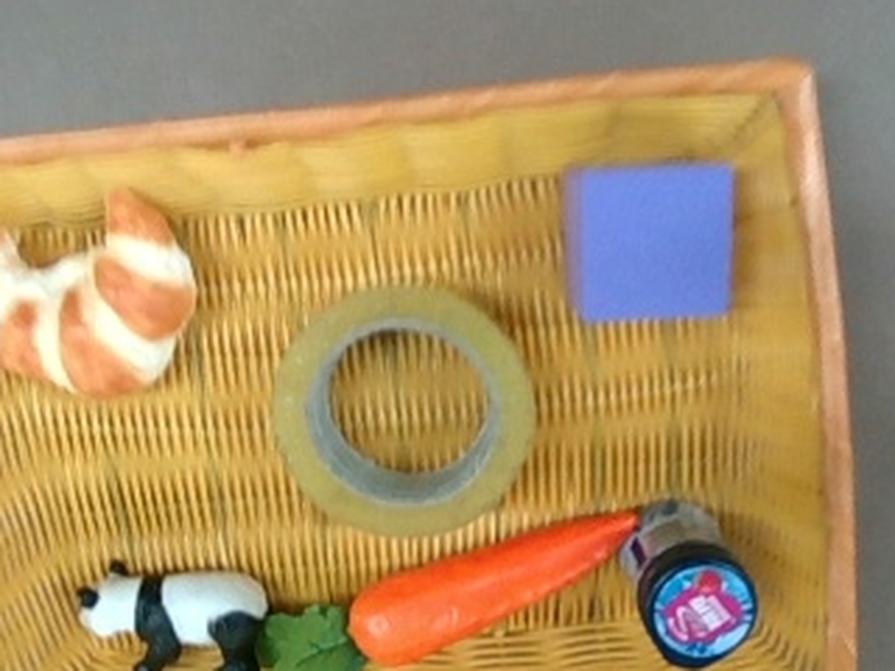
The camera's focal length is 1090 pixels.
### Any idea how wide the tape is? (Unit: millimetres)
112 millimetres

### Work out how far the tape is from the camera's viewpoint. (Unit: millimetres)
477 millimetres

### So how far is the basket at <295, 205> from the tape at <370, 496>? (Unit: millimetres)
137 millimetres

